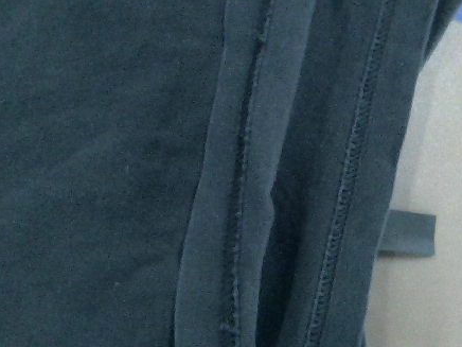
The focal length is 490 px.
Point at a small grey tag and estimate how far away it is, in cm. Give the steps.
Position in the image: (410, 236)
Edge pixels: (406, 255), (409, 211)
Apparent size = sqrt((409 - 406)^2 + (255 - 211)^2) = 44 px
Real size: about 1.7 cm
Depth = focal length * real size / apparent size = 490 * 1.7 / 44 = 18.9 cm
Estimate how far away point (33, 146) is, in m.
0.178
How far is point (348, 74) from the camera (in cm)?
18.7
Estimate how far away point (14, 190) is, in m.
0.176
